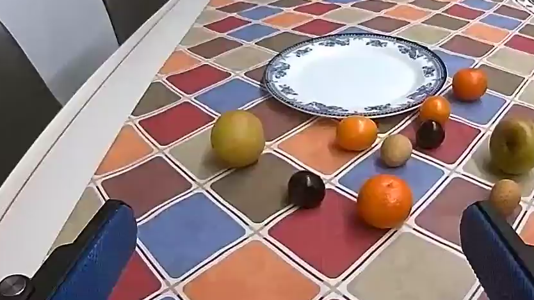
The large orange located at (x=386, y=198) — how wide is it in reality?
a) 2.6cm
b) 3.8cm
b
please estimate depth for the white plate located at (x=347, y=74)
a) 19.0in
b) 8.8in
a
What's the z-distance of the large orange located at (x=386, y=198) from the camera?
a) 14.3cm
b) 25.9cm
b
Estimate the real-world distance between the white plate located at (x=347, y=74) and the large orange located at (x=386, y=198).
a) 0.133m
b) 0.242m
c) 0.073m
b
